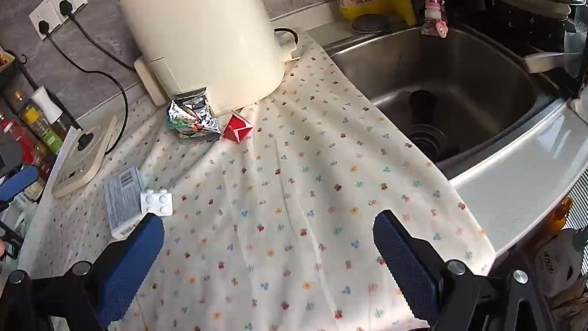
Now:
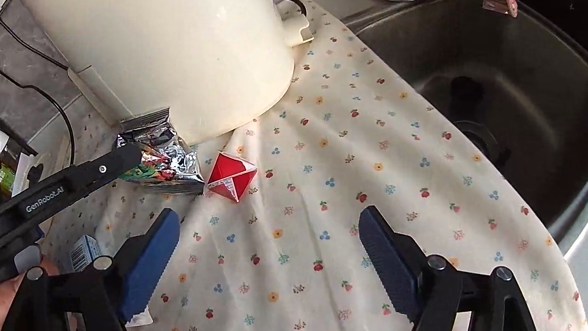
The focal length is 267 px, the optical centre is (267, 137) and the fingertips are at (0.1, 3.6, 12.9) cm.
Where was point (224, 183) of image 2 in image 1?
[232, 131]
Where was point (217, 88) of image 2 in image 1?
[234, 80]
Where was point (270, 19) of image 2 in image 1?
[271, 44]
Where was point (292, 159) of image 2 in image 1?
[274, 123]
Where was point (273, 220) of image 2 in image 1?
[257, 151]
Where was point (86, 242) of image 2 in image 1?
[134, 170]
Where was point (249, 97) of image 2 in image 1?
[254, 88]
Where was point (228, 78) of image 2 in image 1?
[241, 75]
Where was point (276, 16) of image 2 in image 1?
[275, 42]
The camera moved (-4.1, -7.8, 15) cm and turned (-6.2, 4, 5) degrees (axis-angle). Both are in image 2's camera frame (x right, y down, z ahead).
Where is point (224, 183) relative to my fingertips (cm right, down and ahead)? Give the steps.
Same point in image 1: (232, 131)
Lens distortion: small
Corrected for the turn = (232, 131) rotated by (6.2, -4, -5) degrees = (211, 106)
Disparity in y = 106 - 183 = -77 px
Pixels from centre = 106 - 137 = -31 px
Depth = (focal length × move down - pixels from centre × move ahead) / disparity = (267 × (-7.8) - (-31) × 15) / (-77) = (-2082.6 - (-465)) / (-77) = -1617.6 / (-77) = 21.0 cm
Right of the camera = (x - centre x) × depth / focal length = (224 - 267) × 21.0 / 267 = -3.4 cm
Down from the camera = (y - centre y) × depth / focal length = (183 - 137) × 21.0 / 267 = 3.6 cm
From the fingertips = (right, down, depth) - fingertips = (-3.4, 3.6, 21.0) - (0.1, 3.6, 12.9) = (-3.5, 0.0, 8.1) cm
Is that point where the fingertips would close? no
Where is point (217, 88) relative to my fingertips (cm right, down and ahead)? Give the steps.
Same point in image 1: (234, 80)
Lens distortion: small
Corrected for the turn = (234, 80) rotated by (6.2, -4, -5) degrees = (207, 52)
Disparity in y = 52 - 88 = -36 px
Pixels from centre = 52 - 137 = -85 px
Depth = (focal length × move down - pixels from centre × move ahead) / disparity = (267 × (-7.8) - (-85) × 15) / (-36) = (-2082.6 - (-1275)) / (-36) = -807.6 / (-36) = 22.4 cm
Right of the camera ≈ -4.3 cm
Down from the camera ≈ -4.2 cm
From the fingertips = (right, down, depth) - fingertips = (-4.3, -4.2, 22.4) - (0.1, 3.6, 12.9) = (-4.4, -7.8, 9.5) cm
Is that point where the fingertips would close? no
